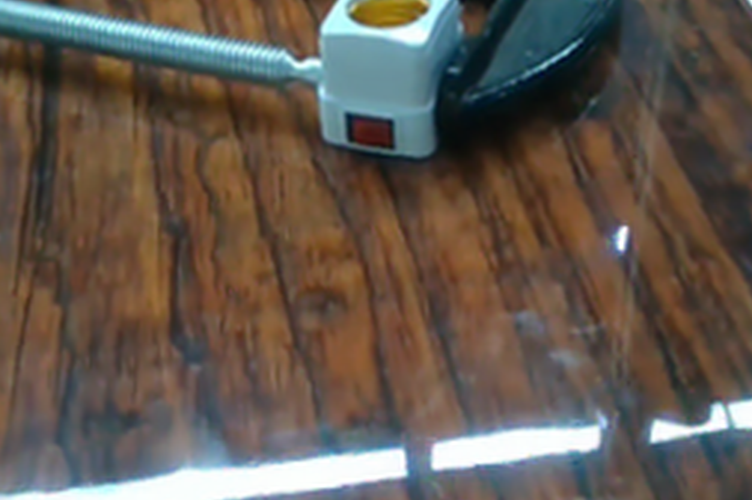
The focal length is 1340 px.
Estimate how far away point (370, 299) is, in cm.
43.1
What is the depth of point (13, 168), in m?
0.500
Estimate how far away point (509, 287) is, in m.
0.427
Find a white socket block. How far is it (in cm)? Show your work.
Location: (384, 61)
Edges: (321, 56), (442, 72)
Span in the image = sqrt((442 - 321)**2 + (72 - 56)**2) = 122 px
Real span ~ 4.2 cm
Depth = focal length * real span / span in the image = 1340 * 4.2 / 122 = 46.1 cm
